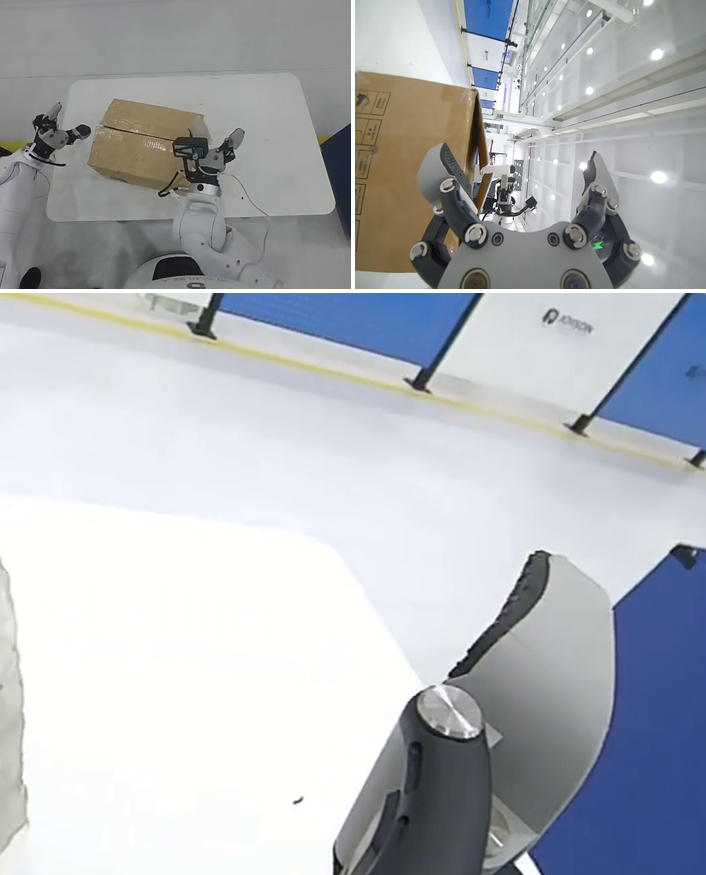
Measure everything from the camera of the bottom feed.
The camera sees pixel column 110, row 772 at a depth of 16in.
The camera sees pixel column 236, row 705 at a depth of 20in.
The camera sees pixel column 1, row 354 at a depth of 78in.
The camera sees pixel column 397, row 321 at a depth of 132in.
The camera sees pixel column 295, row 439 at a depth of 101in.
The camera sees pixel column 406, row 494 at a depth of 104in.
